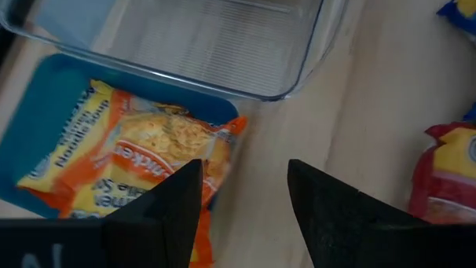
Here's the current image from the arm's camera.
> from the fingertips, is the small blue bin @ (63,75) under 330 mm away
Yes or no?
yes
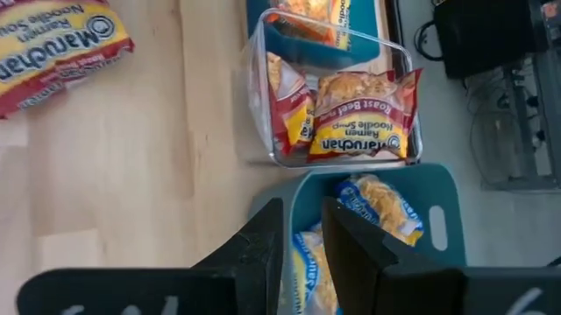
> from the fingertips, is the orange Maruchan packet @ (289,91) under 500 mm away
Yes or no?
yes
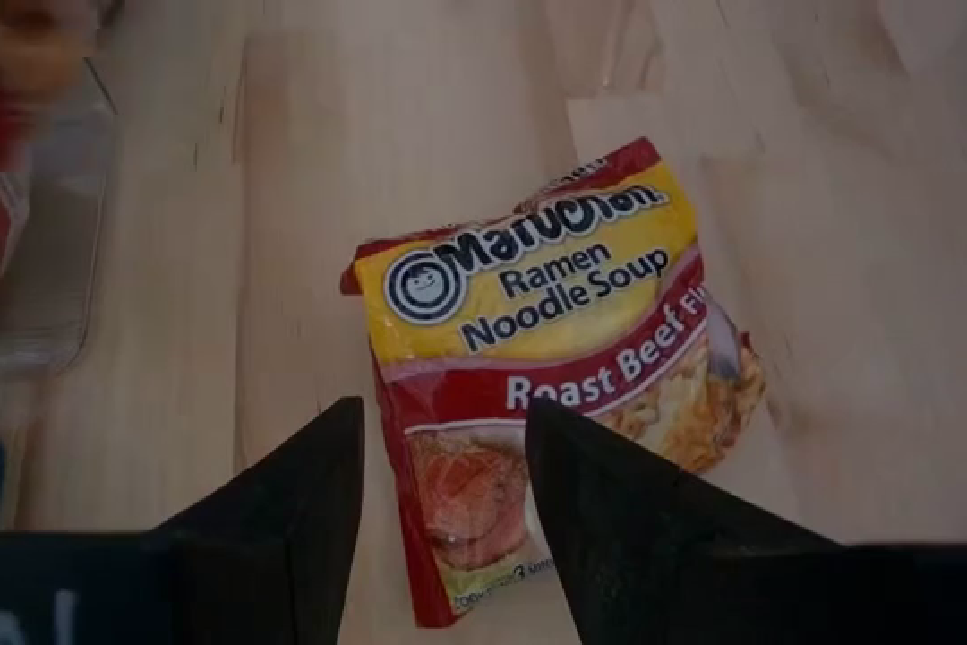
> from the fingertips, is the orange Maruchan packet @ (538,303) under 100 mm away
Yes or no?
yes
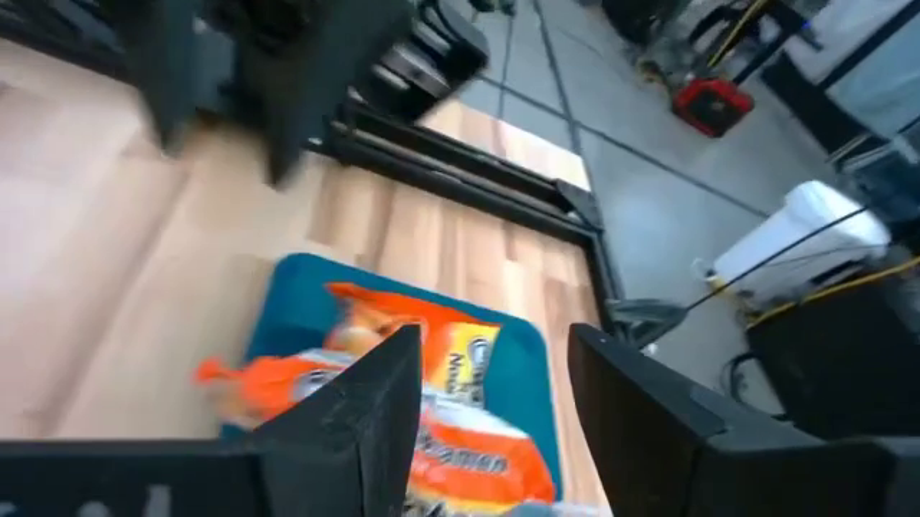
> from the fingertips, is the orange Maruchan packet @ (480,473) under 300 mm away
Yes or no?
yes
